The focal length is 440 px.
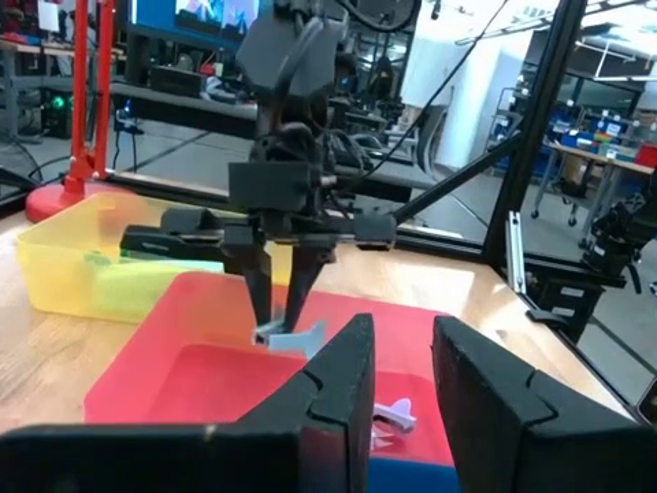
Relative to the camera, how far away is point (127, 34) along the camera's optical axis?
0.965 metres

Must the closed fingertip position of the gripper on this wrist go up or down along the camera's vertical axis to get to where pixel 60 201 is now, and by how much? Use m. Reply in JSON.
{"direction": "up", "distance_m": 0.078}

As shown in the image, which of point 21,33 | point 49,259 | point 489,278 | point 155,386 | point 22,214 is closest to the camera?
point 155,386

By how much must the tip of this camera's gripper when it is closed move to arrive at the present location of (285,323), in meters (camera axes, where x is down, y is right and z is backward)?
(0.040, -0.051, -0.241)

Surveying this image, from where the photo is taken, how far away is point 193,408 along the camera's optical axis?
329 mm

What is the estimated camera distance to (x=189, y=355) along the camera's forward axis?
38.6cm

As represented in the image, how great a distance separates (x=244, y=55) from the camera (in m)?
0.287

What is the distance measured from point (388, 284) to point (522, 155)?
1.108ft

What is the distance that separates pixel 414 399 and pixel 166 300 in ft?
0.731

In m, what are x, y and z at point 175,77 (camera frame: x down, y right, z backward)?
(-0.384, -0.345, -1.032)

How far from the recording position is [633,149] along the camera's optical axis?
13.225 ft

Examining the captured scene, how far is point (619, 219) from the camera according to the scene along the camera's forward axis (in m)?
0.796

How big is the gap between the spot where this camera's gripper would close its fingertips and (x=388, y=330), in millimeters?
309

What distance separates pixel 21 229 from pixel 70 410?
0.342m

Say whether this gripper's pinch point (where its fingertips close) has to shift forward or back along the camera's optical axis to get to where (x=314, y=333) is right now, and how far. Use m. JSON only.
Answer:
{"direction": "forward", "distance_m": 0.244}

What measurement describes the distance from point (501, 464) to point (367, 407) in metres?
0.026

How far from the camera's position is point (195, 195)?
0.775 metres

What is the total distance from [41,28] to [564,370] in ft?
15.046

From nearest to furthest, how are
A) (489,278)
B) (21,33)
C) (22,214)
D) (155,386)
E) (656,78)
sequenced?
(155,386) → (22,214) → (489,278) → (21,33) → (656,78)

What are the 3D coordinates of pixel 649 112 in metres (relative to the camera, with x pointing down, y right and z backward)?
(-1.342, 3.224, -4.205)

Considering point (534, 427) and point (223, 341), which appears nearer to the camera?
point (534, 427)

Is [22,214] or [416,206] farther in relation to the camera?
[416,206]

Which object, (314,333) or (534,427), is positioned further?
(314,333)

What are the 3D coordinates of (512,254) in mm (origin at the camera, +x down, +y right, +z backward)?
(13, 315, -736)

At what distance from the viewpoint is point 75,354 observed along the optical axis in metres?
0.364

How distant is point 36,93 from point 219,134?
3.614m

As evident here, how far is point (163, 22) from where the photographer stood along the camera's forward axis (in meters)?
1.006
